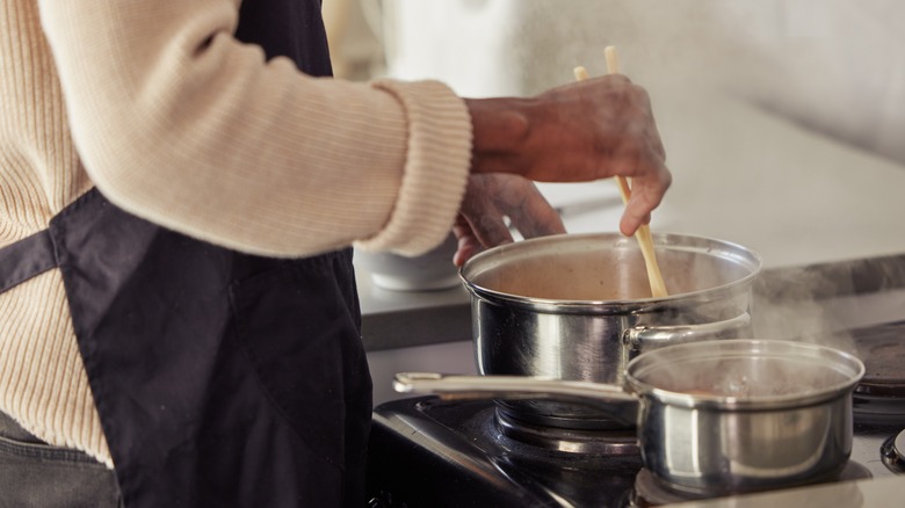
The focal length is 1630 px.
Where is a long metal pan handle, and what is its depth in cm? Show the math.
Position in the image: (521, 391)
Opposite edges: (393, 379), (637, 400)
Apparent span = sqrt((637 - 393)^2 + (400 - 379)^2) = 245 px
True span ≈ 16.6 cm
Distance from the camera = focal length * true span / apparent span = 1630 * 16.6 / 245 = 110.4 cm
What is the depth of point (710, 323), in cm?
120.8
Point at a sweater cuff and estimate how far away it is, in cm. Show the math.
Position in the image: (427, 168)
Opposite edges: (413, 254), (439, 82)
Apparent span = sqrt((439 - 413)^2 + (254 - 82)^2) = 174 px
True span ≈ 11.6 cm
Distance from the camera = focal length * true span / apparent span = 1630 * 11.6 / 174 = 108.7 cm
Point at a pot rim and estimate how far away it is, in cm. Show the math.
Position in the image: (609, 304)
Opposite edges: (463, 283), (762, 267)
Apparent span = sqrt((762 - 463)^2 + (283 - 267)^2) = 299 px
True span ≈ 23.4 cm
Distance from the camera = focal length * true span / apparent span = 1630 * 23.4 / 299 = 127.6 cm
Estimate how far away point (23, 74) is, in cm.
110.7
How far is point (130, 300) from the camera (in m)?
1.171
